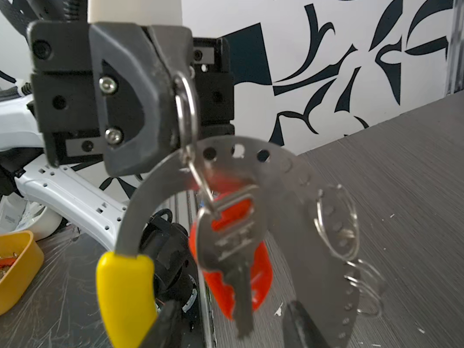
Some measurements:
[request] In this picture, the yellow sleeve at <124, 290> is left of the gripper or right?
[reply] left
